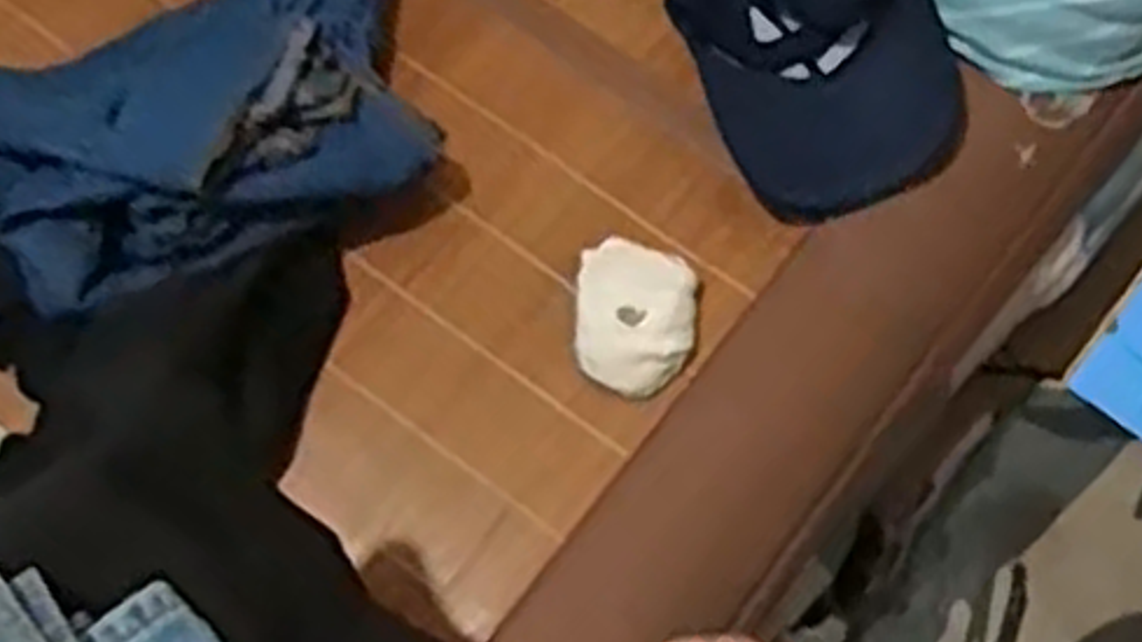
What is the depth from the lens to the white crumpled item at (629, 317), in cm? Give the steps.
Edge pixels: (633, 241), (633, 399)
Physical span across the line of sight ≈ 9.9 cm
Span in the image = 399 - 241 = 158 px
Focal length ≈ 1490 px
Distance from the camera = focal length · physical span / span in the image = 1490 · 9.9 / 158 = 93.4 cm
